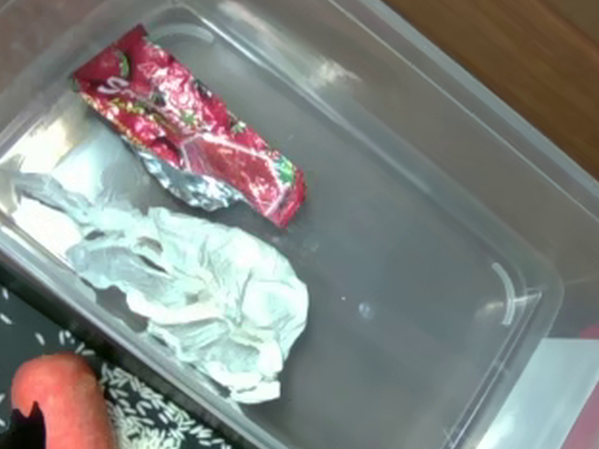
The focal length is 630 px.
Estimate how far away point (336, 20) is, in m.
0.31
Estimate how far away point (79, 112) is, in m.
0.34
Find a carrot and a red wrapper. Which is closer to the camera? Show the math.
Carrot: at (52, 380), depth ≈ 28.2 cm
Red wrapper: at (171, 118), depth ≈ 34.4 cm
Comparison: 28.2 < 34.4
Closer: carrot
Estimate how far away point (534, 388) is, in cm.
33.0
